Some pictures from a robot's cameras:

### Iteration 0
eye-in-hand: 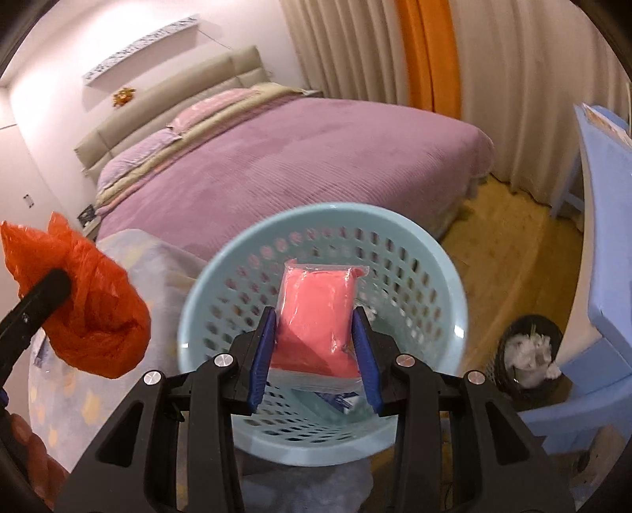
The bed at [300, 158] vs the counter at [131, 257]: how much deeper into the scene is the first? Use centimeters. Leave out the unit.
48.8

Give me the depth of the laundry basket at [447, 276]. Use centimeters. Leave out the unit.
18.5


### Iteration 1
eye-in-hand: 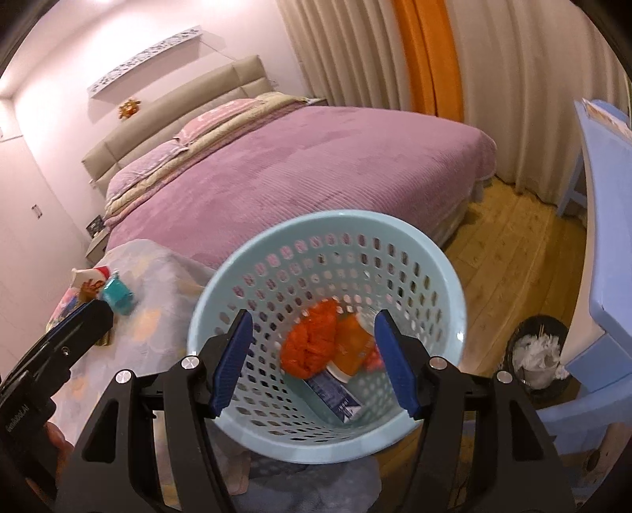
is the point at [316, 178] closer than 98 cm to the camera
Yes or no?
Yes.

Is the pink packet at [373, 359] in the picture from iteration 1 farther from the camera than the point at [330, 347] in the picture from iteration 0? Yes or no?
Yes.

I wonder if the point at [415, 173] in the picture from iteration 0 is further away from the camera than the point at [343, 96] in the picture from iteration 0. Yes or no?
No.

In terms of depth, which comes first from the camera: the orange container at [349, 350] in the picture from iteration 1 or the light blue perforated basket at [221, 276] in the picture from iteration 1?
light blue perforated basket

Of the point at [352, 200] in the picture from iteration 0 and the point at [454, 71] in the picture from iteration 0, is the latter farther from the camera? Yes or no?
Yes.

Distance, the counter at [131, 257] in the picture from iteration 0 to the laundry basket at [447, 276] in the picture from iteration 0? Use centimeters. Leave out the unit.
42.1

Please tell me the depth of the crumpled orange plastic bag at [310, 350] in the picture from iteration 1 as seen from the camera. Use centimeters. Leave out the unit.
34.4

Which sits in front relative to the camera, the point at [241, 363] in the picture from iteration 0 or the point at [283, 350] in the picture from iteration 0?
point at [241, 363] in the picture from iteration 0

